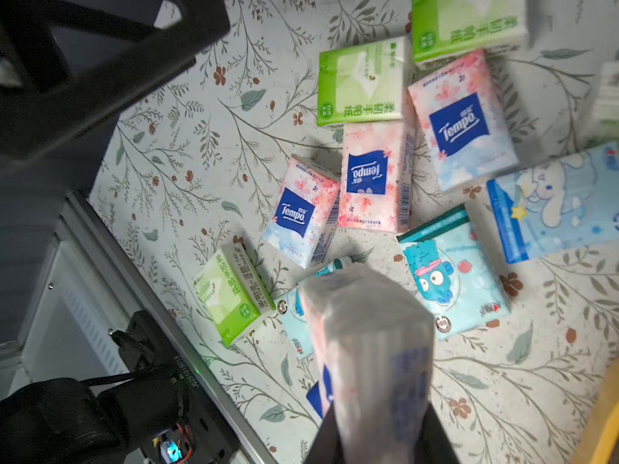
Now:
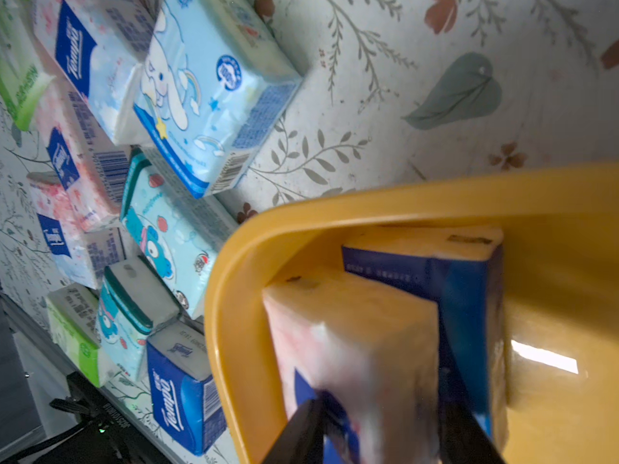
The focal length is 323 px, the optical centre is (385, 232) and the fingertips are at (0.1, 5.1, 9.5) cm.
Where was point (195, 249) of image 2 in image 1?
[489, 297]
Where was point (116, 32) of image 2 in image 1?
[507, 135]
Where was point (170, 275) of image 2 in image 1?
[445, 303]
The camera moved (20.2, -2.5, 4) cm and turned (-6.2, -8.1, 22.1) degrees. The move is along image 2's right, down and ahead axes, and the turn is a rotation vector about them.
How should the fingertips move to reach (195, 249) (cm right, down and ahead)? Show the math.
Same point in image 1: (489, 297)
Lens distortion: small
Corrected for the turn = (489, 297) rotated by (6.2, 8.1, -22.1) degrees = (551, 210)
Disparity in x = 551 - 195 = 356 px
Pixels from centre = 551 - 385 = 166 px
Depth = (focal length × move right - pixels from centre × move ahead) / disparity = (323 × 20.2 - 166 × 4) / 356 = (6524.6 - 664) / 356 = 5860.6 / 356 = 16.5 cm
Right of the camera = (x - centre x) × depth / focal length = (195 - 385) × 16.5 / 323 = -9.7 cm
Down from the camera = (y - centre y) × depth / focal length = (249 - 232) × 16.5 / 323 = 0.9 cm
From the fingertips = (right, down, depth) - fingertips = (-9.7, 0.9, 16.5) - (0.1, 5.1, 9.5) = (-9.8, -4.2, 7.0) cm
Would the fingertips close on that exact spot? no
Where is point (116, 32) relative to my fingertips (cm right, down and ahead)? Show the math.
Same point in image 1: (507, 135)
Lens distortion: small
Corrected for the turn = (507, 135) rotated by (6.2, 8.1, -22.1) degrees = (510, 36)
Disparity in x = 510 - 116 = 394 px
Pixels from centre = 510 - 385 = 125 px
Depth = (focal length × move right - pixels from centre × move ahead) / disparity = (323 × 20.2 - 125 × 4) / 394 = (6524.6 - 500) / 394 = 6024.6 / 394 = 15.3 cm
Right of the camera ≈ -12.7 cm
Down from the camera ≈ -8.9 cm
From the fingertips = (right, down, depth) - fingertips = (-12.7, -8.9, 15.3) - (0.1, 5.1, 9.5) = (-12.8, -14.0, 5.8) cm
Would the fingertips close on that exact spot? no
